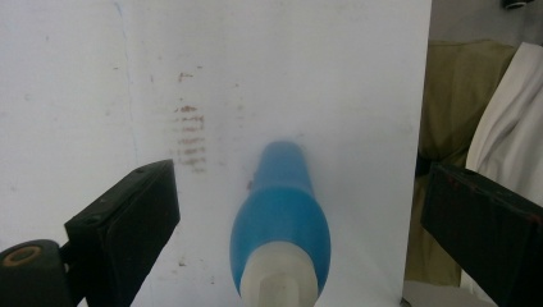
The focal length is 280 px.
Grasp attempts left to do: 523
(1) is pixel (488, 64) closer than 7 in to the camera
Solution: Nope.
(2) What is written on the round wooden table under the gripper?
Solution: There is no round wooden table; the surface under the gripper is white with a straight edge.
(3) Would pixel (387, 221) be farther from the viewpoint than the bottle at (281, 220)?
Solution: Yep.
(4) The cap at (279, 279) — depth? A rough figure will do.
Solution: 4 in.
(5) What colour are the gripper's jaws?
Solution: The gripper's jaws are black.
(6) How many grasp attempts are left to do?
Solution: There are 523 grasp attempts left to do.
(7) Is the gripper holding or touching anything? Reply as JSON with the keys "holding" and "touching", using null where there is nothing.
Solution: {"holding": null, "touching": null}
